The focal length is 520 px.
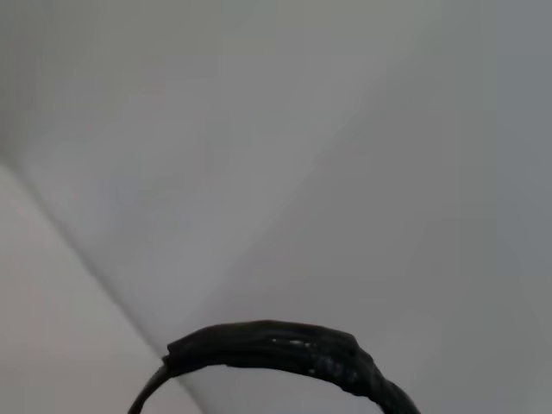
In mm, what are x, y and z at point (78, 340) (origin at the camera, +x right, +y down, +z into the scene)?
(-186, 121, 484)

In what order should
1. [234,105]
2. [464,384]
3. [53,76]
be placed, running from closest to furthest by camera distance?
1. [464,384]
2. [234,105]
3. [53,76]

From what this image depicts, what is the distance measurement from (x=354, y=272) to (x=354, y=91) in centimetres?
18.0

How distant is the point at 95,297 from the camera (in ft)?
1.877

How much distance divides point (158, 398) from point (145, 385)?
1.7cm

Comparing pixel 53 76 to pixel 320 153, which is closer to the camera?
pixel 320 153

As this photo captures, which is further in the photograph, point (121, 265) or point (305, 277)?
point (121, 265)

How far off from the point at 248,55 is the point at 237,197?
6.73 inches

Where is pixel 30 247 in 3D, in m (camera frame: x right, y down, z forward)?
(-0.278, 0.043, 0.583)

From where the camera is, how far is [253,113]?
22.91 inches

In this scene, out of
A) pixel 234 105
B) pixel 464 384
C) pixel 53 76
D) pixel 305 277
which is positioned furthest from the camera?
pixel 53 76

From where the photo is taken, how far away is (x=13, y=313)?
459 millimetres

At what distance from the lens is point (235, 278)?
543 millimetres

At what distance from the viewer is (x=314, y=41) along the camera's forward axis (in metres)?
0.560

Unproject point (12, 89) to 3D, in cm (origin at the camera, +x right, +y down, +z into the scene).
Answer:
(-44.7, -19.8, 87.6)

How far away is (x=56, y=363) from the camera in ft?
1.431

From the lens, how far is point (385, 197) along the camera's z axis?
47.3 cm

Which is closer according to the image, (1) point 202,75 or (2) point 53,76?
(1) point 202,75

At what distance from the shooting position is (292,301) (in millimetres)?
501

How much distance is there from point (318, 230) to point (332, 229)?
15mm

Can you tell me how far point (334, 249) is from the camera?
1.604ft

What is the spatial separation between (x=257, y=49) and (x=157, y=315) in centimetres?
32.2

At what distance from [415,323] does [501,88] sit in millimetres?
208
